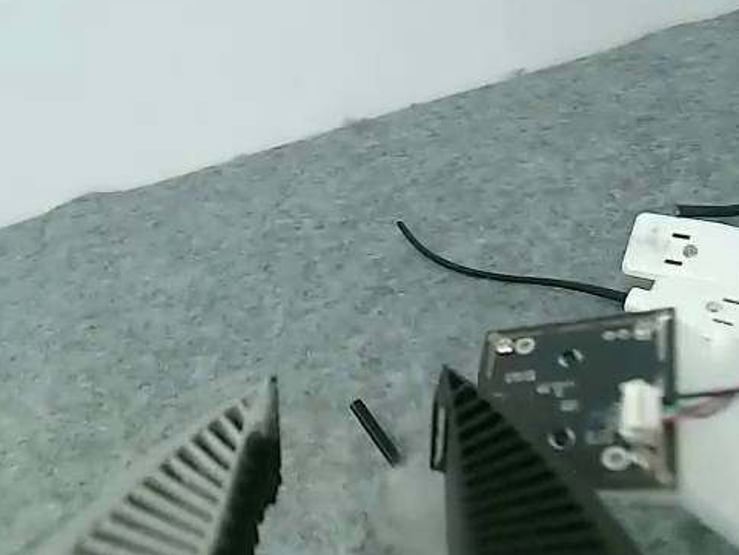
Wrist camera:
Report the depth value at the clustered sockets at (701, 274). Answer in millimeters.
280

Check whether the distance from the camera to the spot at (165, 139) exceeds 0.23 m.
Yep

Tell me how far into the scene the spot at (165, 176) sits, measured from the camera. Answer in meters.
0.451

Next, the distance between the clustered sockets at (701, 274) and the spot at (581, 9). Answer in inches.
9.6

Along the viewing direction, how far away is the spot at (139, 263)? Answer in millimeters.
386

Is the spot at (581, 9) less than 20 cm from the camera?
Nope

